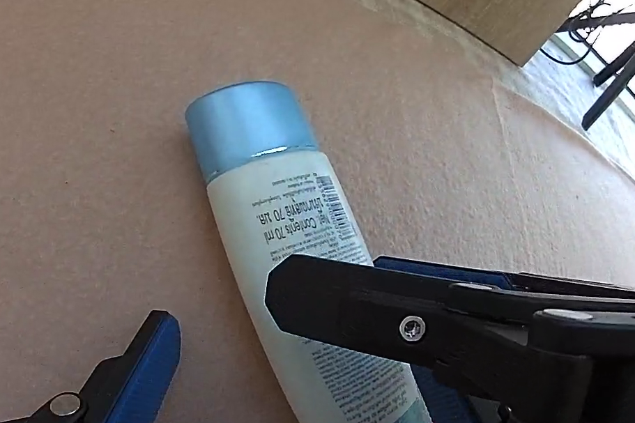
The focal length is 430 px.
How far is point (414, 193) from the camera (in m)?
0.200
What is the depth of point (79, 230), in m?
0.122
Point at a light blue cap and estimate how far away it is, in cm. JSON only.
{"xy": [241, 124], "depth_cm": 13.4}
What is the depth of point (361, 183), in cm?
18.5
